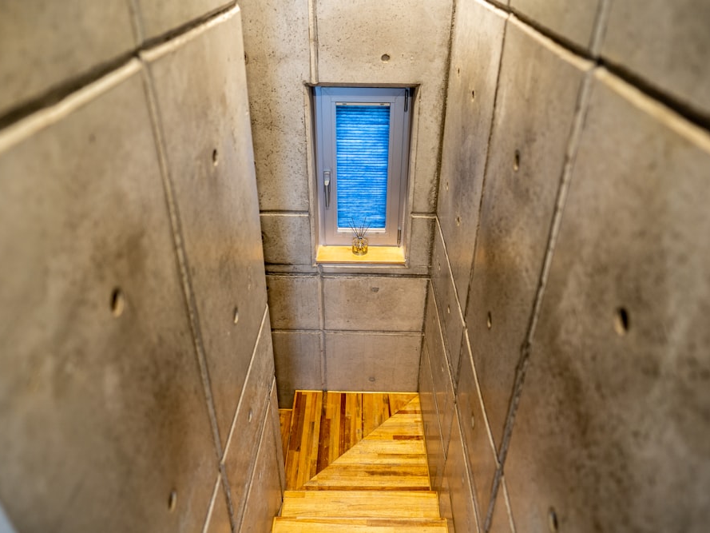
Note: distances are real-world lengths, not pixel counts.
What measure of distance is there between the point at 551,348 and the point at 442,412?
2.06m

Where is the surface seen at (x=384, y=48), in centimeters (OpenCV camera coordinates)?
(20, -144, 332)

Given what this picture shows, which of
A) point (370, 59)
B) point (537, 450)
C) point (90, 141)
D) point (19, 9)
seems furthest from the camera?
point (370, 59)

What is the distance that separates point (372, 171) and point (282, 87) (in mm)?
1012

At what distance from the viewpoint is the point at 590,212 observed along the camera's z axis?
1179mm

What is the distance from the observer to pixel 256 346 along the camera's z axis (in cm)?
253

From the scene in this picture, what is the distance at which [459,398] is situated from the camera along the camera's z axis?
2.70 meters

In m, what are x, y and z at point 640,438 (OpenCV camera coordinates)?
(0.56, 0.34, 0.98)

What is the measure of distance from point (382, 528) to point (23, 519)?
2647 millimetres

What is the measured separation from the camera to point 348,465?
408 cm

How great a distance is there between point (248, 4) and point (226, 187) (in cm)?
187

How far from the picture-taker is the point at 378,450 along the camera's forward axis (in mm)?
4204

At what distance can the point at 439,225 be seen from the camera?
370 centimetres

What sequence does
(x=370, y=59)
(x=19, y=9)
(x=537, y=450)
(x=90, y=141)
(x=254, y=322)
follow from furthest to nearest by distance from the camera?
(x=370, y=59)
(x=254, y=322)
(x=537, y=450)
(x=90, y=141)
(x=19, y=9)

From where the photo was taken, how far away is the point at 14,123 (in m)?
0.83

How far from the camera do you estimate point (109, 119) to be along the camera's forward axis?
1.10m

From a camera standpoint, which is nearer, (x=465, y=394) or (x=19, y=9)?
(x=19, y=9)

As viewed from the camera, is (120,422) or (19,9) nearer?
(19,9)

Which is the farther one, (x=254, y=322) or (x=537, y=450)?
(x=254, y=322)

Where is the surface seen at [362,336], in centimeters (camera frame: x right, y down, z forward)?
(7, 62, 450)

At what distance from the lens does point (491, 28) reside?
2.14m

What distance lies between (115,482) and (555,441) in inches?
43.8

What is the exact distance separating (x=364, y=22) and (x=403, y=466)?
332cm
